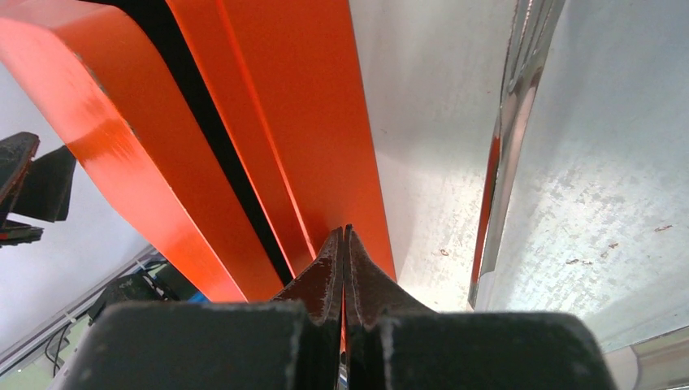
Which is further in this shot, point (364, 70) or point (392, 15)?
point (364, 70)

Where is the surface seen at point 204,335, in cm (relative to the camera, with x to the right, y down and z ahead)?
(-1.3, 1.3, 3.1)

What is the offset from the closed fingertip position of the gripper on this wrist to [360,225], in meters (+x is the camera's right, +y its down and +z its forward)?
(0.008, -0.003, 0.017)

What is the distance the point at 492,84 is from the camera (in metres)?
0.11

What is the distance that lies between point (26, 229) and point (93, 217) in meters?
0.45

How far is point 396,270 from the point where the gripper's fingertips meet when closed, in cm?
7.4

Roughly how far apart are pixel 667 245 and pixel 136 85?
159 mm

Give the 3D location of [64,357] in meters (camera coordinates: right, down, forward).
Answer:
(-0.579, 0.333, 0.709)

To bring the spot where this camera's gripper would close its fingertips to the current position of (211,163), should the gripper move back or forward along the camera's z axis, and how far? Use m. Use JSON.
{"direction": "back", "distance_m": 0.032}

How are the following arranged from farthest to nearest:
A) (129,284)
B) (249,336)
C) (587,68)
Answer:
(129,284) → (587,68) → (249,336)

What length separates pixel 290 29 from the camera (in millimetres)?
107

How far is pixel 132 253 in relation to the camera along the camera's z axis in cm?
82.1

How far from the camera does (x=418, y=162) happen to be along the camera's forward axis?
0.481 ft

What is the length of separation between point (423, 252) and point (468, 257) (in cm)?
2.6

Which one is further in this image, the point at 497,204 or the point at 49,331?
the point at 49,331

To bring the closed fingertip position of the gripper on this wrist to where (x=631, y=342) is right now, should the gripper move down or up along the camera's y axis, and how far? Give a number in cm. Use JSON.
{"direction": "down", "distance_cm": 3.9}

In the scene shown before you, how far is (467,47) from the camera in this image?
0.10 metres

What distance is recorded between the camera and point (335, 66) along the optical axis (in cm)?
12.6

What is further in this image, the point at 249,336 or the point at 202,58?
the point at 202,58

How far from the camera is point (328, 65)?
0.12 m

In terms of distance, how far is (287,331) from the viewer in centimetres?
3.2

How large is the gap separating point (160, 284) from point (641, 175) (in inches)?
21.46

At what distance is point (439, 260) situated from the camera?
0.18m

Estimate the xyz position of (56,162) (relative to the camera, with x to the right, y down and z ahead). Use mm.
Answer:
(-296, -34, 352)

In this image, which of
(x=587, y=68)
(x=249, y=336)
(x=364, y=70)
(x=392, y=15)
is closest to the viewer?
(x=249, y=336)
